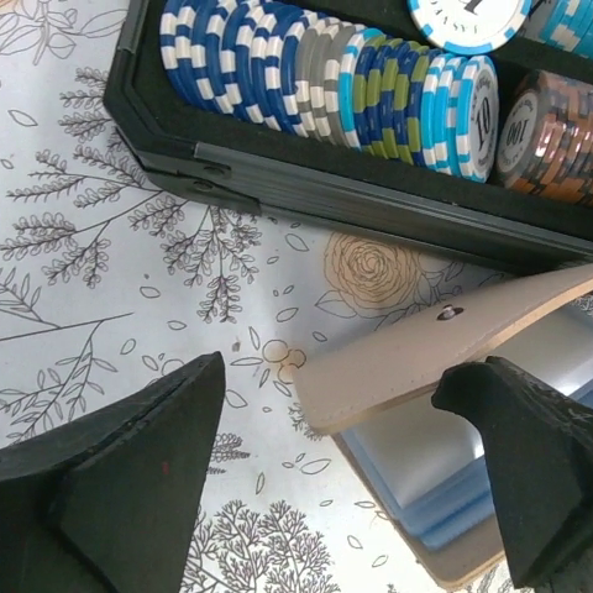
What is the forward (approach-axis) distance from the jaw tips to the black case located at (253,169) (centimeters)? 4.5 cm
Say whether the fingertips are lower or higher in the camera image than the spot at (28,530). higher
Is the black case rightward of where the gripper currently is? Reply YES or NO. NO
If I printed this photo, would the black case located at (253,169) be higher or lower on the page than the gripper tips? higher
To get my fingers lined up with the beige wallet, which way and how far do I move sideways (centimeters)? right: 0.4 cm
